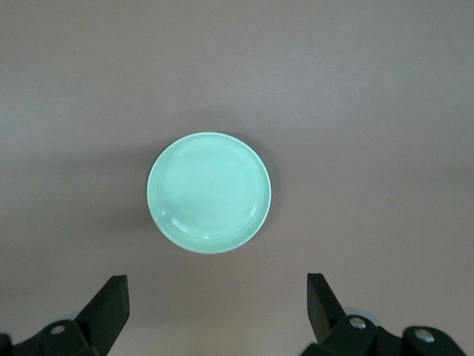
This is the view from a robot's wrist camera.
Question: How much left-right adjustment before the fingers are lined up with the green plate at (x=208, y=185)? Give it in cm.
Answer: left 3.4

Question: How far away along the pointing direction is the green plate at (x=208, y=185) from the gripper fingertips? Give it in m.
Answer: 0.343

